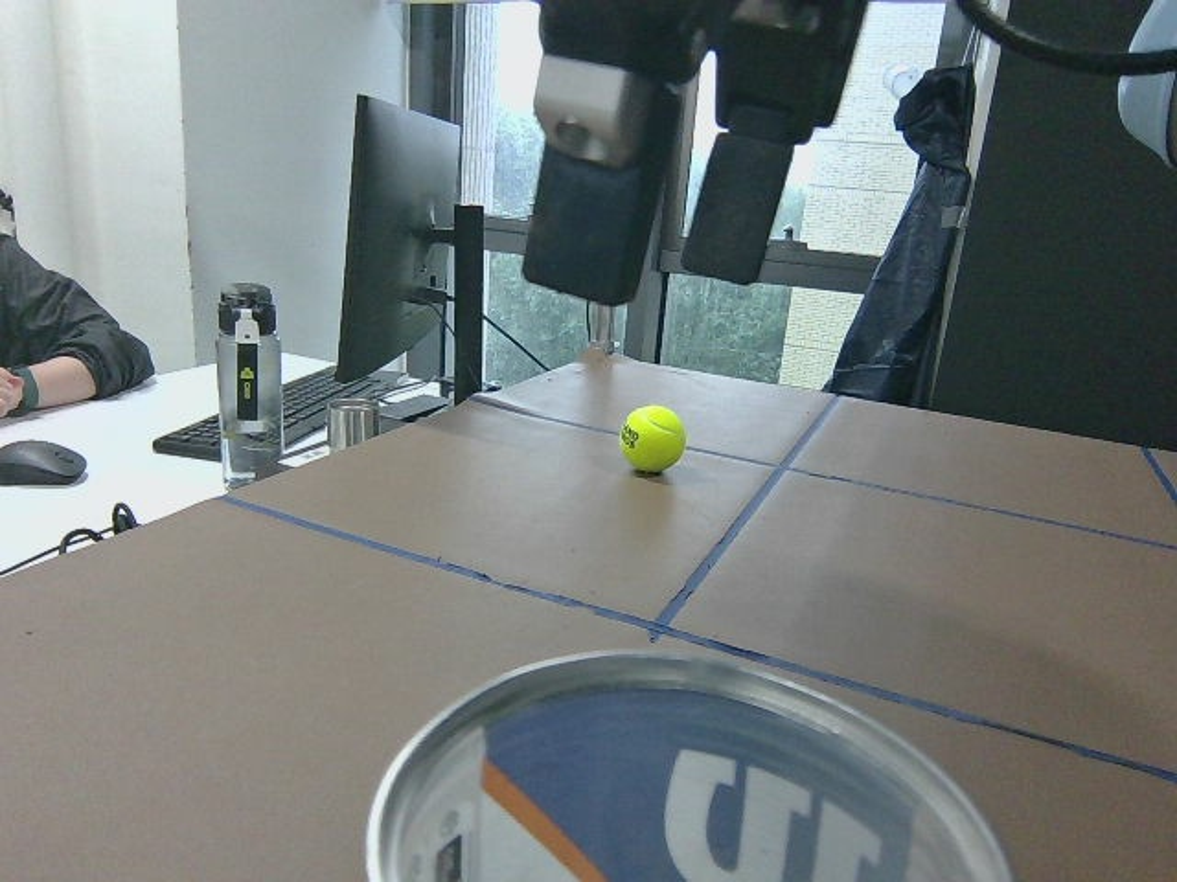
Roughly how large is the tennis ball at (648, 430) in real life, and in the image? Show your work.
Real size ≈ 6.7 cm
Edge pixels: (637, 408), (667, 467)
Size in pixels = √((667 − 637)² + (467 − 408)²) = 66 px
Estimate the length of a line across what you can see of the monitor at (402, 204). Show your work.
Real size ≈ 31.3 cm
Edge pixels: (391, 360), (409, 111)
Size in pixels = √((409 − 391)² + (360 − 111)²) = 250 px
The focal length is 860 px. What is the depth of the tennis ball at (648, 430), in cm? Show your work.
Distance from the camera = focal length × real size ÷ size in pixels = 860 × 6.7 ÷ 66 = 87.3 cm
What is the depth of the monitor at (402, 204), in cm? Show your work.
Distance from the camera = focal length × real size ÷ size in pixels = 860 × 31.3 ÷ 250 = 107.7 cm
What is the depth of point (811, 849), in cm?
39.0
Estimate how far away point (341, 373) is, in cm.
98.1
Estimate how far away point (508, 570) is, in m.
0.638
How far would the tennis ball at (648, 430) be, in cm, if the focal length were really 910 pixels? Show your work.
Distance from the camera = focal length × real size ÷ size in pixels = 910 × 6.7 ÷ 66 = 92.4 cm
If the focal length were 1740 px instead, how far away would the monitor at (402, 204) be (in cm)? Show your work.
Distance from the camera = focal length × real size ÷ size in pixels = 1740 × 31.3 ÷ 250 = 217.8 cm
